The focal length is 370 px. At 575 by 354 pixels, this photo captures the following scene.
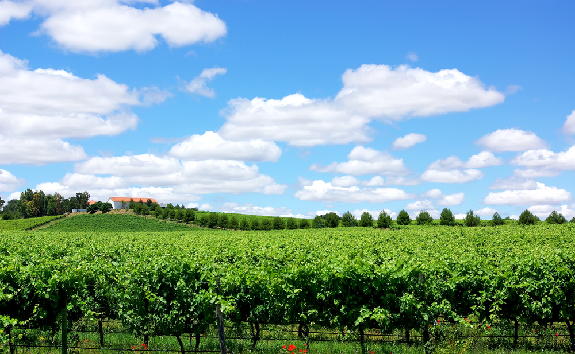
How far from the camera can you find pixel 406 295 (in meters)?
7.93

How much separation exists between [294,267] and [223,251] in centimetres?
818

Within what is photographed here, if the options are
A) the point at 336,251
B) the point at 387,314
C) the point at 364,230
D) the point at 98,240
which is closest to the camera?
the point at 387,314

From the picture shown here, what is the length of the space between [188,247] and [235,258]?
5.57 meters

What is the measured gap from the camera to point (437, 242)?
21.5 m

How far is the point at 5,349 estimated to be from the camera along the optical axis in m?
7.98

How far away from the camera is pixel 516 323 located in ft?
30.9

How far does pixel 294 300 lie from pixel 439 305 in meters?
3.11

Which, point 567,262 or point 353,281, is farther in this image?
point 567,262

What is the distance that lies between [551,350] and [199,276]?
833 centimetres

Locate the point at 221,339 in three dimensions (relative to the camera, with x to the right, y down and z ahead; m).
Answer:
(-1.15, 2.84, 6.50)

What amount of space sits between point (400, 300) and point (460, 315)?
269 cm

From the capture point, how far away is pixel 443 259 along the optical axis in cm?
1146

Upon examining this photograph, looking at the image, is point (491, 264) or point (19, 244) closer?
point (491, 264)

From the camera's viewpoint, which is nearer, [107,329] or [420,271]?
[420,271]

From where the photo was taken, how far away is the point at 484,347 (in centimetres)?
875

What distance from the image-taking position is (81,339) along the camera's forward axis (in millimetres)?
9586

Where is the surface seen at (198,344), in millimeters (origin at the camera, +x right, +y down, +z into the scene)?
(-1996, 3748, 8320)

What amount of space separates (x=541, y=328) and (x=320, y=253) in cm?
675

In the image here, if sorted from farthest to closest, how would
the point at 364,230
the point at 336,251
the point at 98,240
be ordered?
the point at 364,230 > the point at 98,240 > the point at 336,251

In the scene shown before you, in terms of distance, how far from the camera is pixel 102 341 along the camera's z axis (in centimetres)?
925

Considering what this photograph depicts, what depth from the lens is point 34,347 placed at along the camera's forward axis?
27.7ft

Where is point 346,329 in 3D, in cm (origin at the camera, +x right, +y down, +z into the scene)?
(154, 400, 974)
